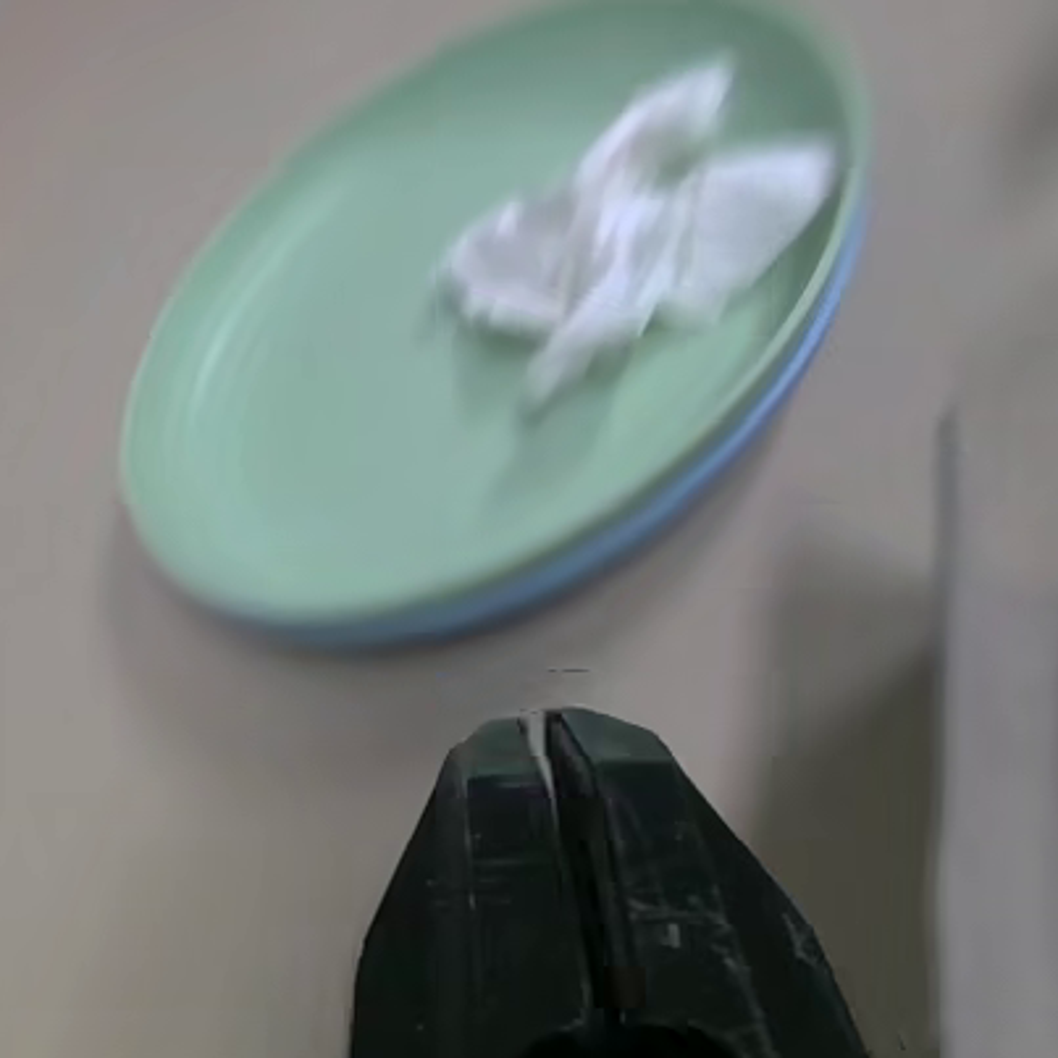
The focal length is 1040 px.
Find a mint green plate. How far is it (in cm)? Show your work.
Position in the image: (334, 458)
Edge pixels: (161, 564), (824, 48)
Size in pixels = sqrt((824 - 161)^2 + (564 - 48)^2) = 840 px
Physical size: about 19.0 cm
Distance from the camera = focal length * physical size / size in pixels = 1040 * 19.0 / 840 = 23.5 cm
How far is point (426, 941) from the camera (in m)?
0.067
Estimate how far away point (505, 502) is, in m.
0.225
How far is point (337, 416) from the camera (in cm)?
26.9
